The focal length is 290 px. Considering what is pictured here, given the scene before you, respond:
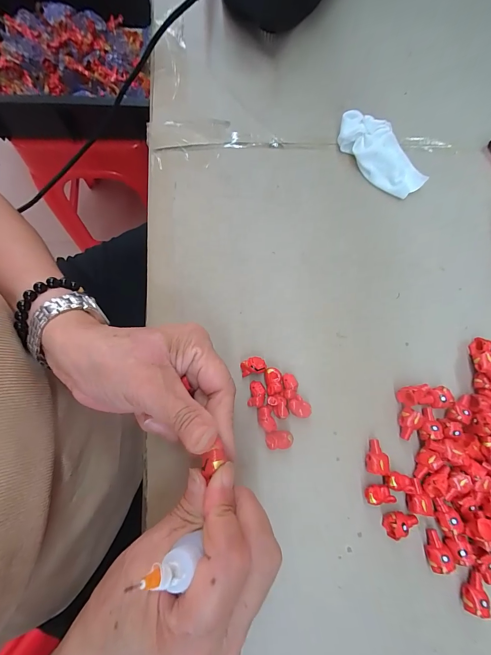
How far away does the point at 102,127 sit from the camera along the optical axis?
0.527 m

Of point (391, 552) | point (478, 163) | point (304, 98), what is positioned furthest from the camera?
point (304, 98)

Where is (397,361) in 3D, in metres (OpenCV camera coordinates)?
(0.134, 0.030, 0.257)

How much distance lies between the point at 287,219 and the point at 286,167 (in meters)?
0.059

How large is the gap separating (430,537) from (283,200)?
0.996 ft

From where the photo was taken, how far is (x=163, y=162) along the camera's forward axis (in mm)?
287

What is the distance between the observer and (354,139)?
28.0cm

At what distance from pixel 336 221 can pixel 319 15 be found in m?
0.283

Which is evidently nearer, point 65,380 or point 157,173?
point 65,380

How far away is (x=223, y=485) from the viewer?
0.157 metres

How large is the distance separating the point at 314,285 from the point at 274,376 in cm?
9.0

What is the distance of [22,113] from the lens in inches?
19.52

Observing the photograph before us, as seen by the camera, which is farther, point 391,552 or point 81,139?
point 81,139

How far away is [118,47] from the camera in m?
0.549

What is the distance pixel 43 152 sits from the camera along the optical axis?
58.0 centimetres

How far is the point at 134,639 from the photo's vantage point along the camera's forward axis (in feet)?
0.437

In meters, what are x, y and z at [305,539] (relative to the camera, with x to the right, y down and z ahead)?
(0.046, 0.160, 0.221)

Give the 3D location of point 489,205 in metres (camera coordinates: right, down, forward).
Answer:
(0.243, -0.121, 0.291)

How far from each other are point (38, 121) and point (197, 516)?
2.197ft

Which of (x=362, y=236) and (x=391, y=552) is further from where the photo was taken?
(x=362, y=236)

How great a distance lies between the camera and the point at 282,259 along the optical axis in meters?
0.266

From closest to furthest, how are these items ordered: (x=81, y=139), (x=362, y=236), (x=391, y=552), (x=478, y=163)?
1. (x=391, y=552)
2. (x=362, y=236)
3. (x=478, y=163)
4. (x=81, y=139)

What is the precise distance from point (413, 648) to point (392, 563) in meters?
0.056
